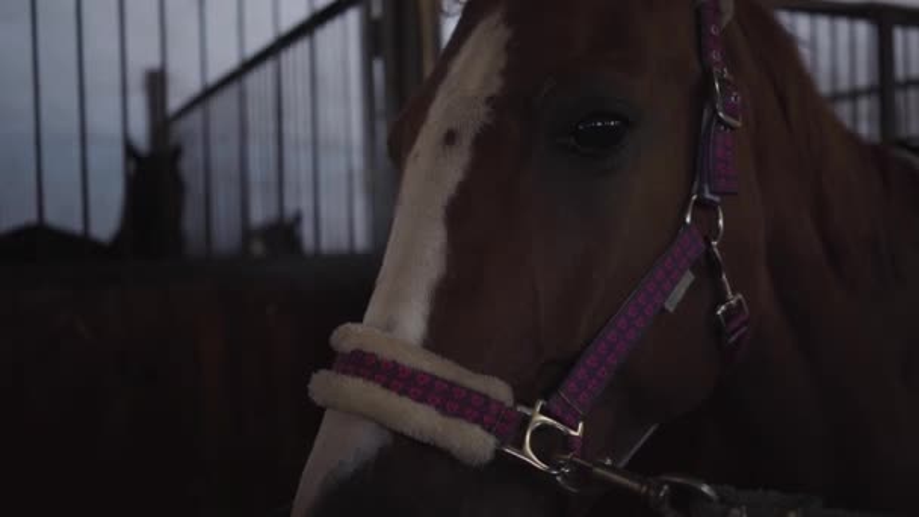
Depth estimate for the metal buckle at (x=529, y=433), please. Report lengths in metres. 0.741
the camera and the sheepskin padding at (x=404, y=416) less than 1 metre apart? yes
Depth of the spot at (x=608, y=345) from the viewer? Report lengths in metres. 0.776
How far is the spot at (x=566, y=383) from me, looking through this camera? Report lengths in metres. 0.764
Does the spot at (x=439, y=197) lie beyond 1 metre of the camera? no
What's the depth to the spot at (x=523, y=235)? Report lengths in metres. 0.754
